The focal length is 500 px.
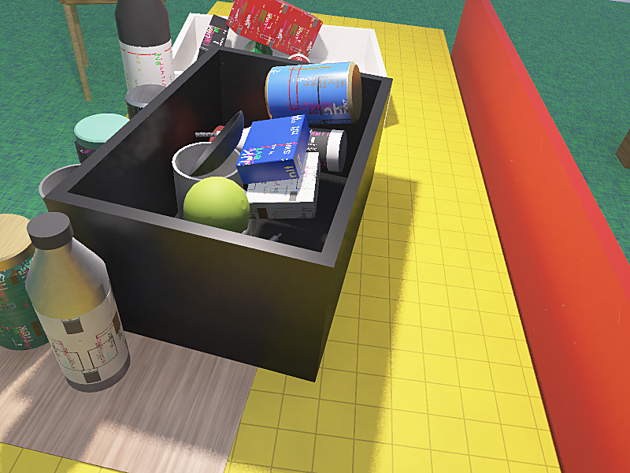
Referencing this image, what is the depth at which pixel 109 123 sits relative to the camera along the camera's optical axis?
0.63m

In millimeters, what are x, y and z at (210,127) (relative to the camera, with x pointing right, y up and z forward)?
(-154, 161, 735)

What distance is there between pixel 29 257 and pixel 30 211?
58.18 inches

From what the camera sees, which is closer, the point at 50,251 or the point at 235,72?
the point at 50,251

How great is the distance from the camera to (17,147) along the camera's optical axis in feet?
6.59

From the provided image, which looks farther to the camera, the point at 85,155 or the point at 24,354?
the point at 85,155

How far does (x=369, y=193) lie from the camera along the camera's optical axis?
76.9 centimetres

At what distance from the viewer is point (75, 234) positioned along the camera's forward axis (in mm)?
454

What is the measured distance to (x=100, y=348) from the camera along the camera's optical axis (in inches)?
17.71

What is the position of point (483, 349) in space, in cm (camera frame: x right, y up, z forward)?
(19.2, -12.9, 56.7)

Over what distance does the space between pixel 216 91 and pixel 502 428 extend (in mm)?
568

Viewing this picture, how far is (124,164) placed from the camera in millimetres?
524

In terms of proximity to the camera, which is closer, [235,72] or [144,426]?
[144,426]

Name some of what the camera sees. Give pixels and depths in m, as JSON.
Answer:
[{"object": "bottle", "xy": [75, 306], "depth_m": 0.404}, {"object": "box", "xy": [287, 194], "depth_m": 0.550}, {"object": "can", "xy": [315, 92], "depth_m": 0.599}, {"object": "bowl", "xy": [221, 149], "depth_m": 0.538}]

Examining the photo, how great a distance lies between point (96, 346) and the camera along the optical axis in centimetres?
44.5

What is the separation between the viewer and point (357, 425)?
0.49 m

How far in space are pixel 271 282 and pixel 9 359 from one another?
0.29 meters

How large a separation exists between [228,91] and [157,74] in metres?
0.12
